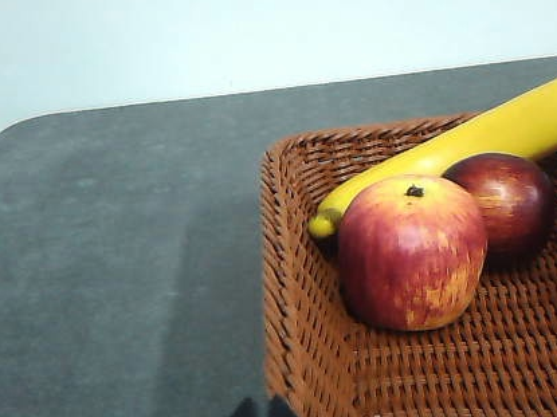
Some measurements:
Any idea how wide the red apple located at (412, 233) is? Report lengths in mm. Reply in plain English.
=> I'd say 67 millimeters.
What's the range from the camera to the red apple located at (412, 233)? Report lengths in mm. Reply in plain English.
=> I'd estimate 267 millimeters.
